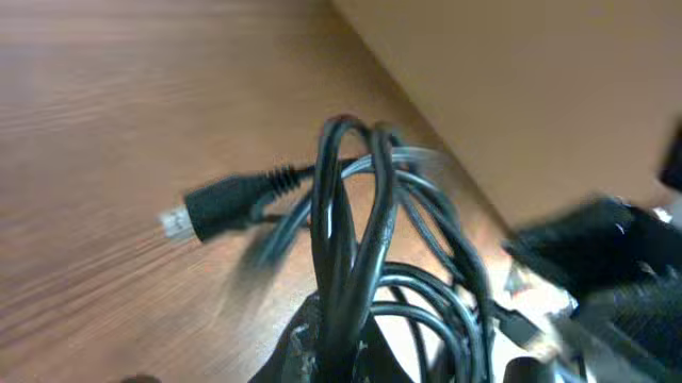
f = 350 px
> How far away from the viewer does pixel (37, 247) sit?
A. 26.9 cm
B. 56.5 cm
A. 26.9 cm
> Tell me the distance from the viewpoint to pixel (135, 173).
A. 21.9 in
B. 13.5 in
B. 13.5 in
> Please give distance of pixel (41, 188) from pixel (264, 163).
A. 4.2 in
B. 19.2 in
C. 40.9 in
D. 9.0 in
D. 9.0 in
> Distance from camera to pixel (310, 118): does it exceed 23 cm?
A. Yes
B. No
A. Yes
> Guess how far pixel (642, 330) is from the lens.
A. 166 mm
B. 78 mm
A. 166 mm
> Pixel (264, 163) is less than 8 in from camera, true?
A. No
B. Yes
A. No
